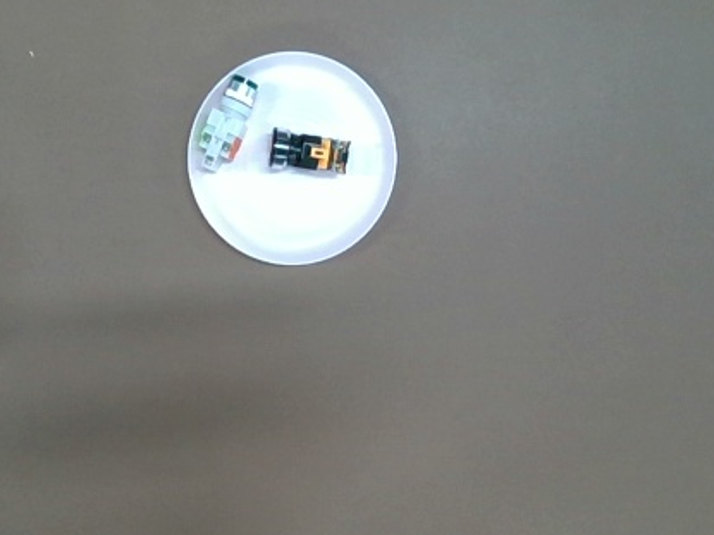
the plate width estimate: 18.4 centimetres
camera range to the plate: 61.4 centimetres
